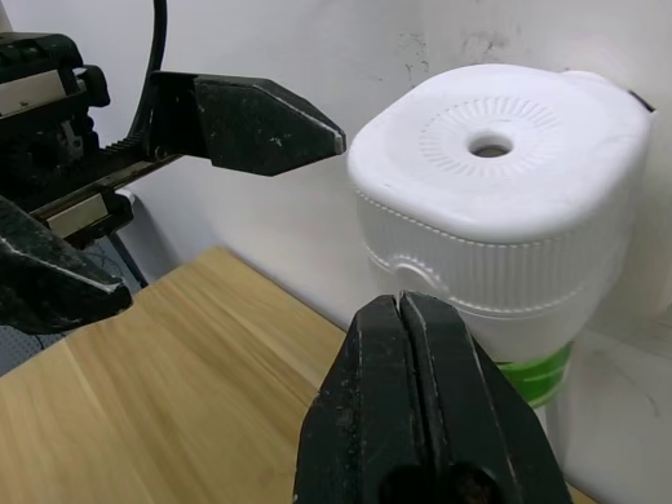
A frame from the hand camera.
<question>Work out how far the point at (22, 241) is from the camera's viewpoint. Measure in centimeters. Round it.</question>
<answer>9 cm</answer>
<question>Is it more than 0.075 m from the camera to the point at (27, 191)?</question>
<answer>yep</answer>
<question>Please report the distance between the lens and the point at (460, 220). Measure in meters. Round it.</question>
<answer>0.09 m</answer>
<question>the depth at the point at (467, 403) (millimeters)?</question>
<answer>64 mm</answer>
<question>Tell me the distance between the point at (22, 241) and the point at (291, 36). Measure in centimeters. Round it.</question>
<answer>21 cm</answer>
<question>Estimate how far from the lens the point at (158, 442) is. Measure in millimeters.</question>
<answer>377 mm</answer>
